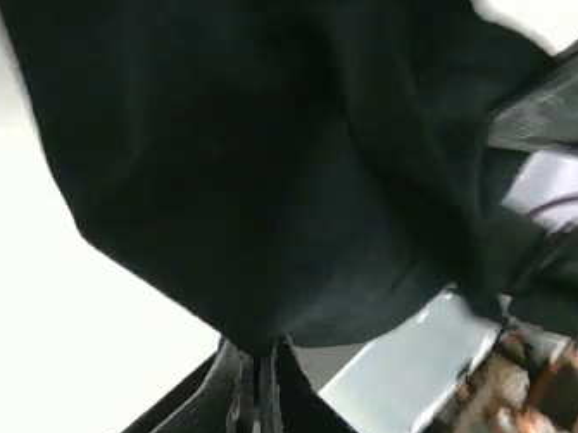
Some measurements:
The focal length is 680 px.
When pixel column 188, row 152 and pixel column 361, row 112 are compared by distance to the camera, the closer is pixel column 188, row 152.
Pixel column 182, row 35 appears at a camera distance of 18.5 centimeters.
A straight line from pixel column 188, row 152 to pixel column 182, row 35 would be 3.2 centimeters long.
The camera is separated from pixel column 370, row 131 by 21.2 centimeters.
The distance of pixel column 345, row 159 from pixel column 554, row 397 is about 341.0 centimeters.
